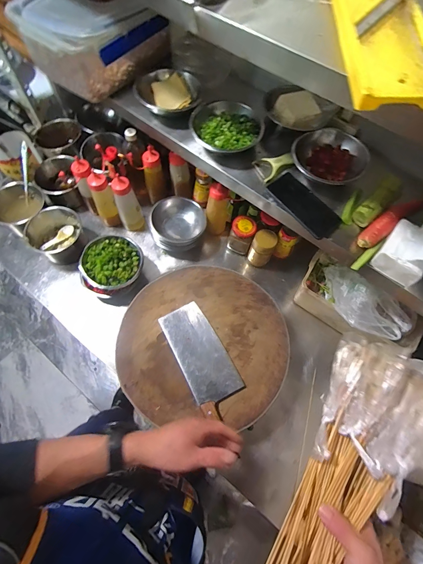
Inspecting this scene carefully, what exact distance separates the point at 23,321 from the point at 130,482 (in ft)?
4.685

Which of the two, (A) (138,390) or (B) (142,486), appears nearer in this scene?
(B) (142,486)

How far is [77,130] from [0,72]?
27.9 centimetres

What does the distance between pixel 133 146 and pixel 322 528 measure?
945 millimetres

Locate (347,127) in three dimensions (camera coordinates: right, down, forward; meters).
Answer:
(0.338, -0.385, 0.711)

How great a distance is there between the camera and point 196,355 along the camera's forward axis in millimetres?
683

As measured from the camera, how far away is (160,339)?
0.700m

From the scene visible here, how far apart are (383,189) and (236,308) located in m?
0.421

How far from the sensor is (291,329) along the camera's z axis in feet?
2.922

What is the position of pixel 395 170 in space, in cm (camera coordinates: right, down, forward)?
(44.6, -27.2, 69.3)

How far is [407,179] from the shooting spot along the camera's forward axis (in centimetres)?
67.8

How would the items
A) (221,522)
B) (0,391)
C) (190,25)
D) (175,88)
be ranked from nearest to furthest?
1. (190,25)
2. (175,88)
3. (221,522)
4. (0,391)

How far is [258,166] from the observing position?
66.2cm

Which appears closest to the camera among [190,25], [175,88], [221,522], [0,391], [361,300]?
[190,25]

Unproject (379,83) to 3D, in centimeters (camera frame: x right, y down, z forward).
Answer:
(19.6, -23.1, 33.3)

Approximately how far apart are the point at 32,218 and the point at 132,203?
0.942 ft

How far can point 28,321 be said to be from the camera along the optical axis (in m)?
1.580

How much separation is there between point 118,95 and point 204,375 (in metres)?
0.771

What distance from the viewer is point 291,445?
2.261ft

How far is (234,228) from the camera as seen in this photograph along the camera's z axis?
2.717ft

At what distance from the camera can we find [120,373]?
2.231ft

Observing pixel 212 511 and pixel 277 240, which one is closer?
pixel 277 240

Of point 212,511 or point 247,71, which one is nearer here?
point 247,71
